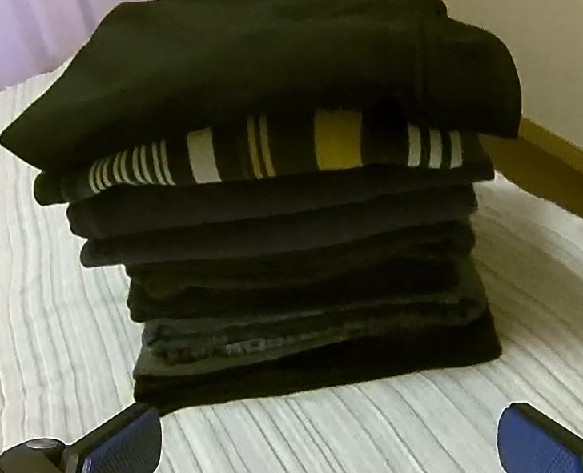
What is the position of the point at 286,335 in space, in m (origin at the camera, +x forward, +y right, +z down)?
(0.529, -0.005, 0.088)

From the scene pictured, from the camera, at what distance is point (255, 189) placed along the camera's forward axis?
44.1cm

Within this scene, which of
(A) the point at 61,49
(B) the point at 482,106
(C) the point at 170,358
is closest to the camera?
(B) the point at 482,106

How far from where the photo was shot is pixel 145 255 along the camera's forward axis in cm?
48.7

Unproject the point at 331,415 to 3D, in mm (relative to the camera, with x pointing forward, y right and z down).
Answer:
(497, 33, 154)

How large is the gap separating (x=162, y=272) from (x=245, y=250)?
84mm

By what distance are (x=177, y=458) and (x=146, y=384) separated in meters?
0.09

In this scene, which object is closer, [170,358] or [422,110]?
[422,110]

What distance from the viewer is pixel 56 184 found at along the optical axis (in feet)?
1.46

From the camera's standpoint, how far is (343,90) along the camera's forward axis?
380 millimetres

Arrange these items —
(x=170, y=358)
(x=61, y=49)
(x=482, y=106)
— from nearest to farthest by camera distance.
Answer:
(x=482, y=106), (x=170, y=358), (x=61, y=49)

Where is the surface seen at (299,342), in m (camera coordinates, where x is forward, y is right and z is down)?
(0.525, 0.006, 0.094)

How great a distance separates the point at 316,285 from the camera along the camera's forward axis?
1.656 ft

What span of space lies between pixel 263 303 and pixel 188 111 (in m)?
0.19

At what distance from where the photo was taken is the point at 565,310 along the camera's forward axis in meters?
0.53

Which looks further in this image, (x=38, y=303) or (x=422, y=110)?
(x=38, y=303)

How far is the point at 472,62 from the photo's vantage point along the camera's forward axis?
0.35 meters

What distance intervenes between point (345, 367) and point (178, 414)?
6.50 inches

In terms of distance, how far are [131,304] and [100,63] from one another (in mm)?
215

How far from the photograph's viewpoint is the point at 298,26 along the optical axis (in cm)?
39.2

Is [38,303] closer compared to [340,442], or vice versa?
[340,442]

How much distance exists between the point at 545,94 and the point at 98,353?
1397 millimetres

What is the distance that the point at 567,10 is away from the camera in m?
1.32
